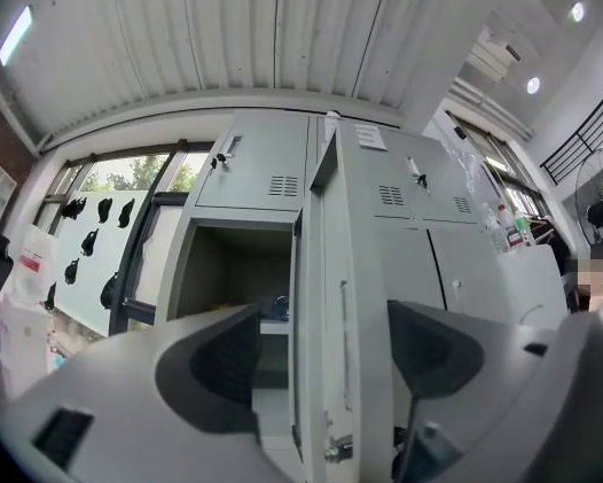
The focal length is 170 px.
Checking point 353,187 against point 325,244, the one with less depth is point 353,187.
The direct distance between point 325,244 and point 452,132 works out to 2.546 metres.
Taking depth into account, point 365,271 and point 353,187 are 0.052 metres apart.
